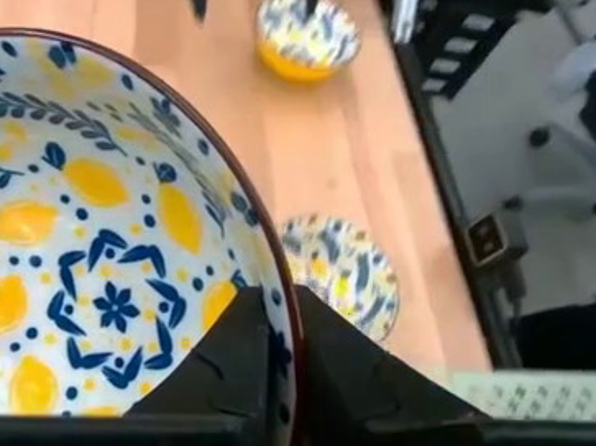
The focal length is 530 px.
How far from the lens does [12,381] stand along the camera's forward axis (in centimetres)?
14.2

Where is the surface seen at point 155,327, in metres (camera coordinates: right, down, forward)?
(-0.038, 0.028, 0.137)

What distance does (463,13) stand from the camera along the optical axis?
0.835 meters

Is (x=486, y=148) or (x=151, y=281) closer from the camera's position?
(x=151, y=281)

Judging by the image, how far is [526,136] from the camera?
218.8 centimetres

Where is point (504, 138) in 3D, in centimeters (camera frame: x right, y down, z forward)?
(77.2, -32.1, 214.2)

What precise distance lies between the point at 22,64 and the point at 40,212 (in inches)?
1.75

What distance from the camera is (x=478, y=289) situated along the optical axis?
1.816ft

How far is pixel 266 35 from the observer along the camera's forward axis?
0.605 meters

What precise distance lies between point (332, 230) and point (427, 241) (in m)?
0.142

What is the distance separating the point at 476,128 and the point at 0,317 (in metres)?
2.149

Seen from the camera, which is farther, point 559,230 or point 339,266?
point 559,230

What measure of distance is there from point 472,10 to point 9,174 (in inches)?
32.83

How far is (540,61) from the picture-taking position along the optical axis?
8.257 ft

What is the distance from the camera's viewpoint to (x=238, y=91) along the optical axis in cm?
59.6

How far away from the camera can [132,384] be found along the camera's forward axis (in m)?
0.138

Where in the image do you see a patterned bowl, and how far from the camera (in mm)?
(28, 256), 145 mm

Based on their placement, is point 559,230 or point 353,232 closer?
point 353,232
